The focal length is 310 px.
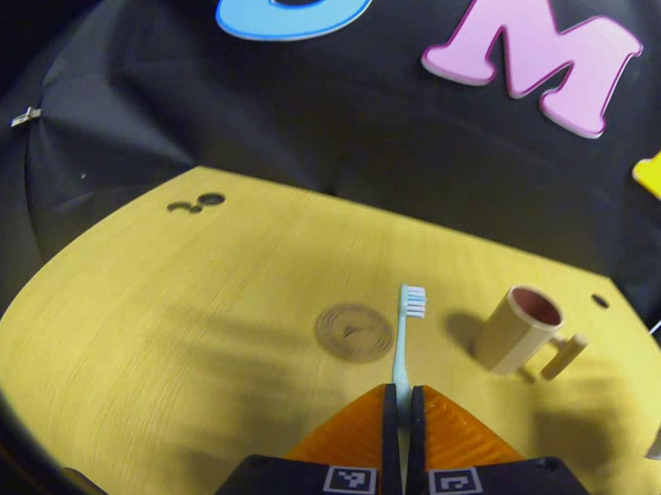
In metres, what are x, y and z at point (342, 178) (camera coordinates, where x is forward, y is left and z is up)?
(0.604, -0.021, 0.160)

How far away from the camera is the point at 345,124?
0.504 m

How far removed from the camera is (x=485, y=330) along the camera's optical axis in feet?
0.983

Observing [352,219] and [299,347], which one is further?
[352,219]

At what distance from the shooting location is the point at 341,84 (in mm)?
442

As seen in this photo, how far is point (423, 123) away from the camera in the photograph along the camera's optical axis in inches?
18.19

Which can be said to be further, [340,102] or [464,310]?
[340,102]

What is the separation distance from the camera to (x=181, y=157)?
2.031 ft

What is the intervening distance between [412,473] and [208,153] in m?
0.708

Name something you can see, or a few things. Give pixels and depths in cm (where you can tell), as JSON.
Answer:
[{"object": "cup", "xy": [518, 326], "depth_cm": 24.5}, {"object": "toothbrush", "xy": [400, 363]}, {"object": "desktop", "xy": [185, 365], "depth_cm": 25.3}, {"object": "coaster", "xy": [353, 332], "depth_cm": 33.3}]

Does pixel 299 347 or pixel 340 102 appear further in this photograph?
pixel 340 102

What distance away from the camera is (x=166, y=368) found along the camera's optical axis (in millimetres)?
243

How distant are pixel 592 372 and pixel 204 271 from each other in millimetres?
597

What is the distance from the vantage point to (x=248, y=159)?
0.619 meters

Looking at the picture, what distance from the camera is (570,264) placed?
563 mm

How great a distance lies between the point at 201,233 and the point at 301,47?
14.88 inches

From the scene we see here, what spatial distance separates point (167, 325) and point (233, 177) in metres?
0.451

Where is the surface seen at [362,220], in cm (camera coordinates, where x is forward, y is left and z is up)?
(58.2, -6.1, 5.9)
